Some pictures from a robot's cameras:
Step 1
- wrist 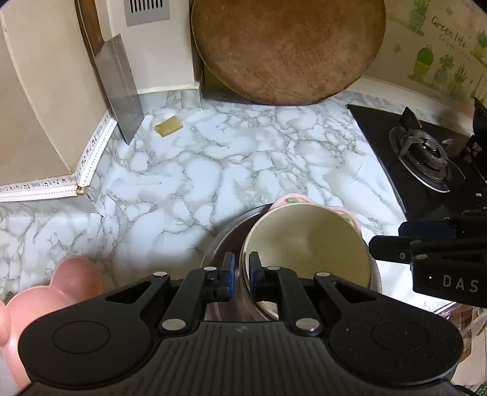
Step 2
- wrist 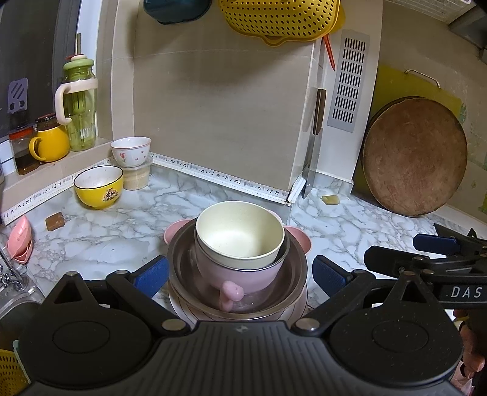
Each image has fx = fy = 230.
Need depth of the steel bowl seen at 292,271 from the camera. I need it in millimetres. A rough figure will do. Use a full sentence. The steel bowl seen at 292,271 sits 306 millimeters from the camera.
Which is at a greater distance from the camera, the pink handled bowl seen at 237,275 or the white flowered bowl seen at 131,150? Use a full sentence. For the pink handled bowl seen at 237,275 versus the white flowered bowl seen at 131,150, the deeper object is the white flowered bowl.
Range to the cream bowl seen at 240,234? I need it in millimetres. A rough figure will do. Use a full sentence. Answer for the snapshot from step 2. The cream bowl seen at 240,234 appears at a camera distance of 343 millimeters.
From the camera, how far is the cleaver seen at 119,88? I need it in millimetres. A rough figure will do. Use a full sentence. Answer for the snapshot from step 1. The cleaver seen at 119,88 lies at roughly 320 millimeters from the camera.
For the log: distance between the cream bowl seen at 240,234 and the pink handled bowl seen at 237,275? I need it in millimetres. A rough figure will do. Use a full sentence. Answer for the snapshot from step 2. The actual distance between the cream bowl seen at 240,234 and the pink handled bowl seen at 237,275 is close to 99 millimeters.
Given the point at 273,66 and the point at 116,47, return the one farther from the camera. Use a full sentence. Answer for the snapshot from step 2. Of the point at 273,66 and the point at 116,47, the one farther from the camera is the point at 116,47.
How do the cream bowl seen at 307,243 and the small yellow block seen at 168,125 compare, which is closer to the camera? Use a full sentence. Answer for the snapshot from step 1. The cream bowl seen at 307,243 and the small yellow block seen at 168,125 differ in depth, and the closer of them is the cream bowl.
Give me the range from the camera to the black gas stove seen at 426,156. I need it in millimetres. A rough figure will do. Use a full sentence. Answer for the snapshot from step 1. In camera coordinates, the black gas stove seen at 426,156 has a depth of 357 millimeters.
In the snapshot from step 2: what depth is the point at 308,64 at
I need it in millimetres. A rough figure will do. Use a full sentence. The range from the camera to the point at 308,64 is 355 millimeters.
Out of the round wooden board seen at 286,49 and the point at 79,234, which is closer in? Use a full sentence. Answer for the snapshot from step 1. Between the point at 79,234 and the round wooden board seen at 286,49, the nearer to the camera turns out to be the point at 79,234.
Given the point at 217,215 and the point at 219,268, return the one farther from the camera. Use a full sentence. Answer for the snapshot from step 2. Given the point at 217,215 and the point at 219,268, the farther one from the lens is the point at 217,215.
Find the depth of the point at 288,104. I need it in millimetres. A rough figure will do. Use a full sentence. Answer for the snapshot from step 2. Along the camera's viewing axis, the point at 288,104 is 407 millimeters out.
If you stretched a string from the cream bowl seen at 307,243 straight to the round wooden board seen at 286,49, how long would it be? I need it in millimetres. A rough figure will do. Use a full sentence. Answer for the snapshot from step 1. From the cream bowl seen at 307,243 to the round wooden board seen at 286,49 it is 356 millimeters.
